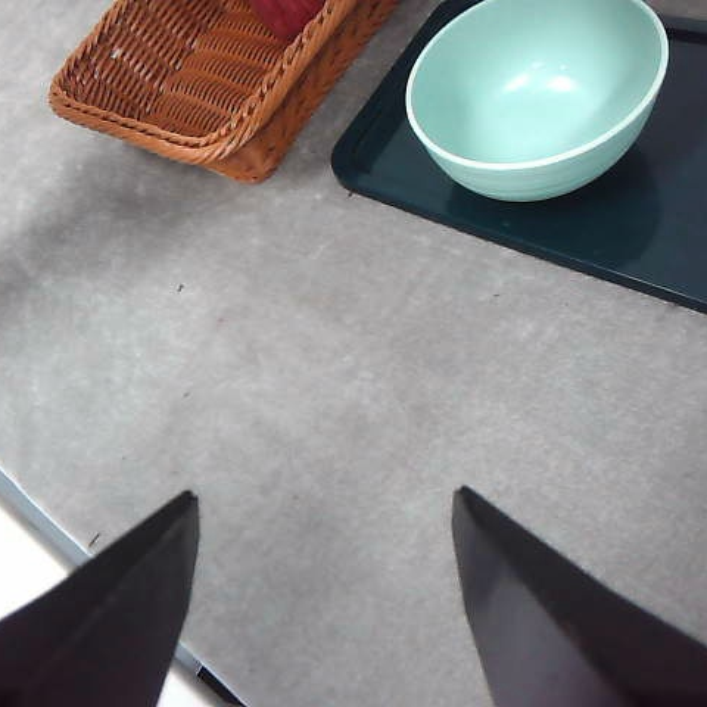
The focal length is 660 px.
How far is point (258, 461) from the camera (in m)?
0.34
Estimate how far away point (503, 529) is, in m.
0.10
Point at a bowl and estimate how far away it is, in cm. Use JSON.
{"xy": [538, 95], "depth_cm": 37.1}
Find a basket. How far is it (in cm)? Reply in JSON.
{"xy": [209, 74], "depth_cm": 49.8}
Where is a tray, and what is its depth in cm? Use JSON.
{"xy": [681, 221], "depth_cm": 31.7}
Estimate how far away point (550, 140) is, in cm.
36.4
